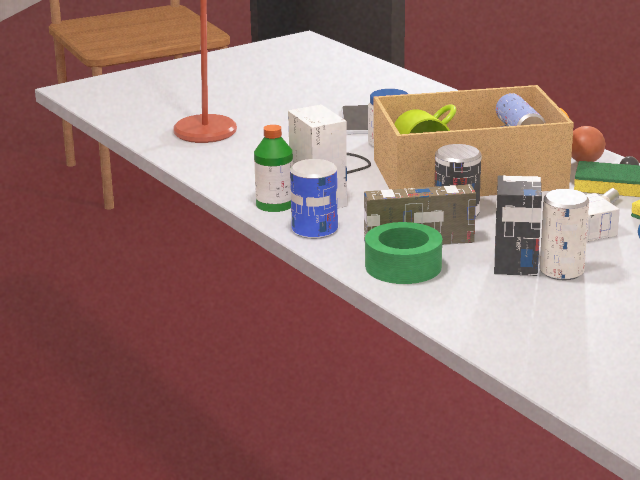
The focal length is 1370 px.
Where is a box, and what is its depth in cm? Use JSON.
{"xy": [425, 209], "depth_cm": 210.6}
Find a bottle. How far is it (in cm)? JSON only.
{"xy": [273, 171], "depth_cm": 223.1}
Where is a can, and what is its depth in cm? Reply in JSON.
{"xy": [564, 234], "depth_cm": 198.2}
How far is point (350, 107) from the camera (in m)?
2.696
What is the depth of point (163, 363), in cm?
316.8
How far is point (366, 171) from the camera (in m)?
2.415
